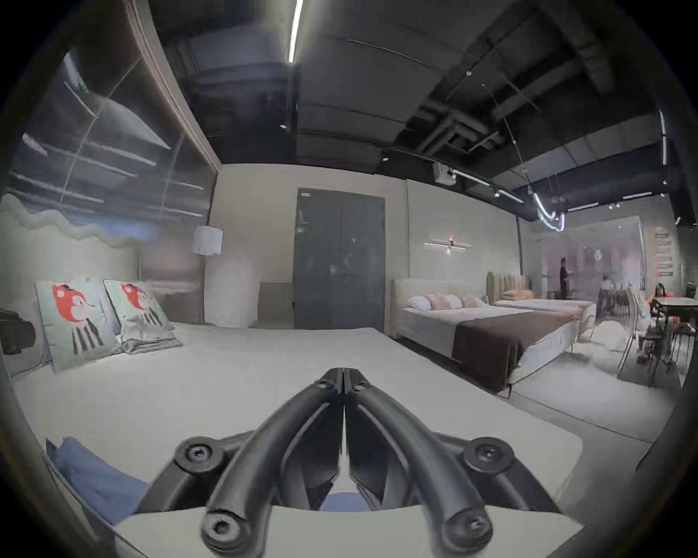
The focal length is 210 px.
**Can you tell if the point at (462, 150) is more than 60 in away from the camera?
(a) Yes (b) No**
a

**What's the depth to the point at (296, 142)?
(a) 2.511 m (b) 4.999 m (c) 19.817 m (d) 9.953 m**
a

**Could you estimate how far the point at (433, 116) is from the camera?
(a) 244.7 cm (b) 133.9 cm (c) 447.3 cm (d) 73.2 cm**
a

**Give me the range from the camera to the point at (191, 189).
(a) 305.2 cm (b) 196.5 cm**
b

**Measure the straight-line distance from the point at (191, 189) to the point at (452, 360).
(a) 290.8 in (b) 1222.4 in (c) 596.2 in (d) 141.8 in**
d

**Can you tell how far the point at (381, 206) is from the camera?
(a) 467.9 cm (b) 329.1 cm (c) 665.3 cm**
b

